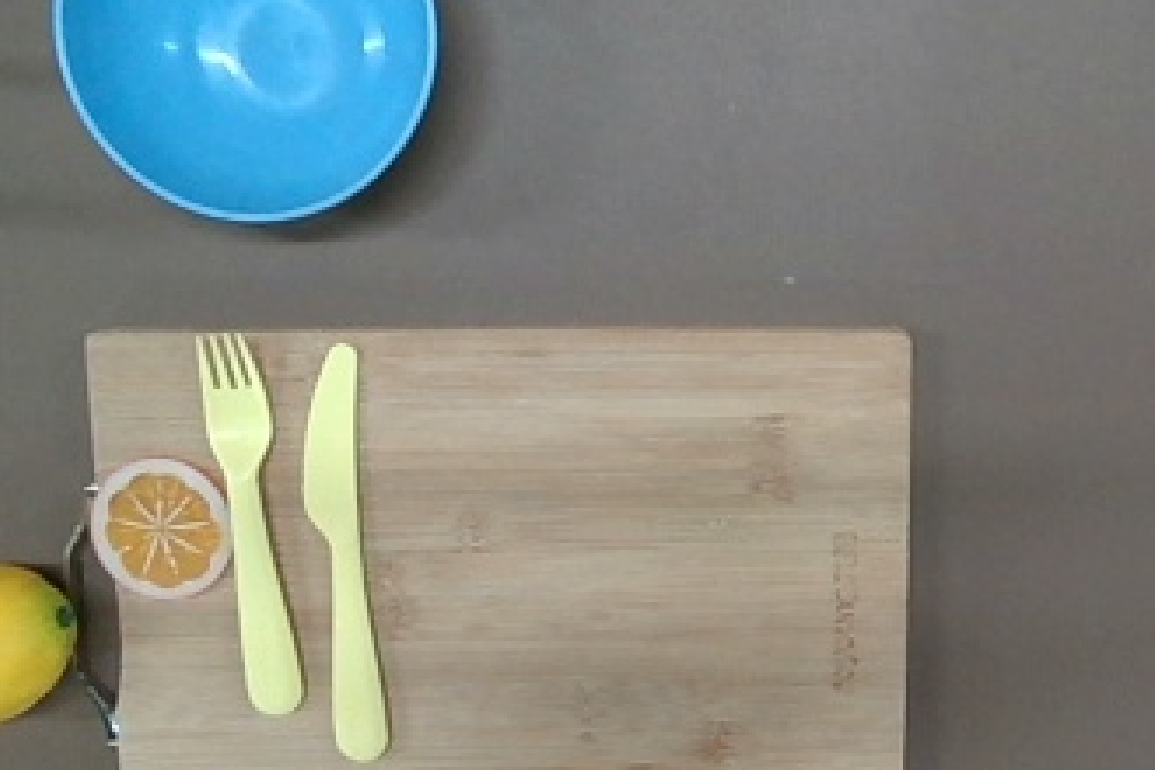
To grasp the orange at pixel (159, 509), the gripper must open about 5.6 centimeters.
